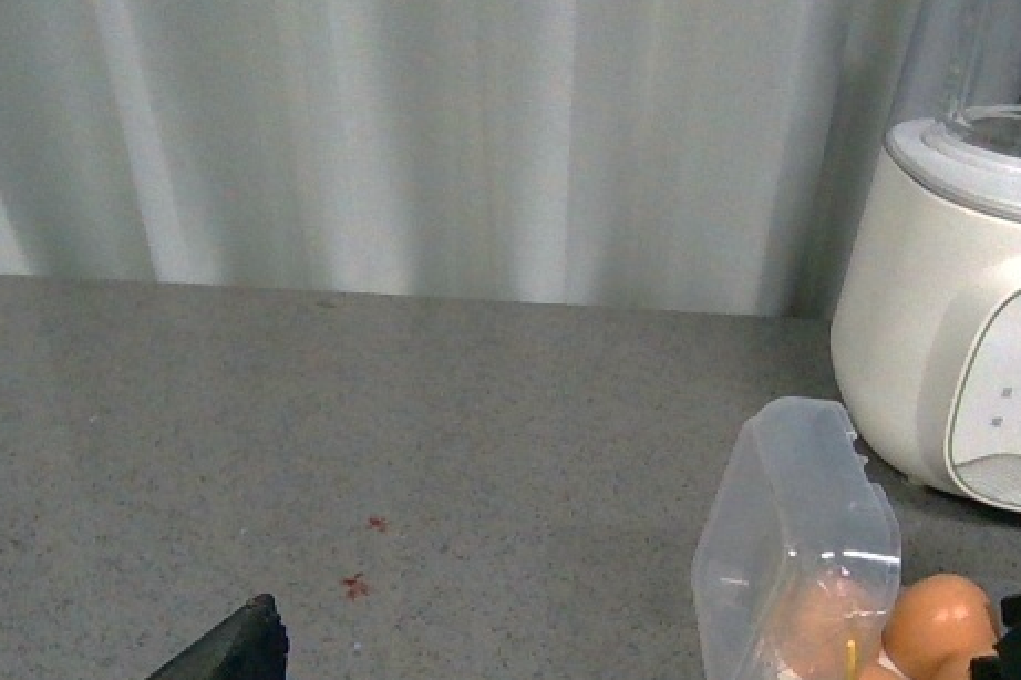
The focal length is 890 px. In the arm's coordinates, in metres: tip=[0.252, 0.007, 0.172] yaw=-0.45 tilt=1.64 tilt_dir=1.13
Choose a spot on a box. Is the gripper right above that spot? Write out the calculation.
Box: at (811, 565)
Going straight down, the gripper lands: below the picture
Error right in the picture ~ 0.065 m
Error up in the picture ~ 0.132 m
Picture right, in the arm's axes = (cos(yaw), sin(yaw)) = (cos(-0.45), sin(-0.45)) = (0.900, -0.435)
Picture up, in the arm's axes = (-sin(yaw), cos(yaw)) = (0.435, 0.900)
Move = error right * picture right + error up * picture up = 0.065 * (0.900, -0.435) + 0.132 * (0.435, 0.900) = (0.116, 0.091) m
Target = tip + move = (0.252, 0.007) + (0.116, 0.091) = (0.368, 0.098) m
Length of the move = sqrt(0.116**2 + 0.091**2) = 0.147 m
Lined up (within 0.02 m)? 0.147 >= 0.02, so no
